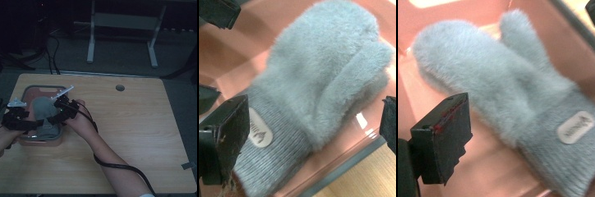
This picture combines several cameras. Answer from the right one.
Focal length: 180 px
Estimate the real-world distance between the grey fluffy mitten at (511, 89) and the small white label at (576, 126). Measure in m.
0.060

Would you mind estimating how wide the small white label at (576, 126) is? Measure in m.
0.016

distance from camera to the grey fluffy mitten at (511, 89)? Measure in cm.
14.8

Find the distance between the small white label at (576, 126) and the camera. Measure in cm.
14.2

